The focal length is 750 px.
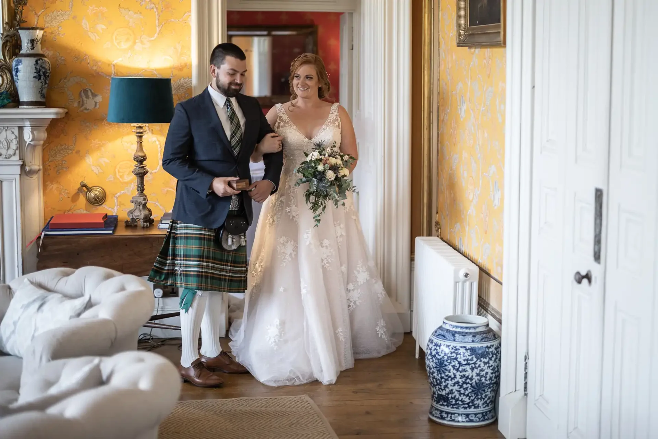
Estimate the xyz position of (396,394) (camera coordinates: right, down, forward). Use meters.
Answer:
(0.33, 0.87, 3.72)

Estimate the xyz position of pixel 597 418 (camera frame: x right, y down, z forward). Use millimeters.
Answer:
(875, 648, 2434)

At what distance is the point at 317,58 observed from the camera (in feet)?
13.7

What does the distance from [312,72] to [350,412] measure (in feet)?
6.04

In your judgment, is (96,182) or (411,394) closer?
(411,394)

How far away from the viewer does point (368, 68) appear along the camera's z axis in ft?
16.0

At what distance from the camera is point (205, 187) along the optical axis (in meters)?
3.65

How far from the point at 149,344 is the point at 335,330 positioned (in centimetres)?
124

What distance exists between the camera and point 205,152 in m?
3.75

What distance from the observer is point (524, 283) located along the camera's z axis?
119 inches

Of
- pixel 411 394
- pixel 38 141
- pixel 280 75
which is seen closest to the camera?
pixel 411 394

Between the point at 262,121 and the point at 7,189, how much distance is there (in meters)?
1.68

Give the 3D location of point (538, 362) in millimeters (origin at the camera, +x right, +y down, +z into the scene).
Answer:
(826, 561, 2949)

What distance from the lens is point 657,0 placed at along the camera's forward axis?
2.02 metres

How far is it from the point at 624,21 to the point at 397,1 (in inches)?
99.0

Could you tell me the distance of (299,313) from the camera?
401 centimetres

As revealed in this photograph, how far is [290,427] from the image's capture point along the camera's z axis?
3.28 m

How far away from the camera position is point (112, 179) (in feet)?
15.6

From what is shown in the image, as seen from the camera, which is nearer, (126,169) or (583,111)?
(583,111)

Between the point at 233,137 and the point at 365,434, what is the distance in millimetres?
1601

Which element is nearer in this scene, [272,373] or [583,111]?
[583,111]

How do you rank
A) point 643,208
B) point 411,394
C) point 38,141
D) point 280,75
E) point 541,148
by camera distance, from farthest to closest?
point 280,75, point 38,141, point 411,394, point 541,148, point 643,208

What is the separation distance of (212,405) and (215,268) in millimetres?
685
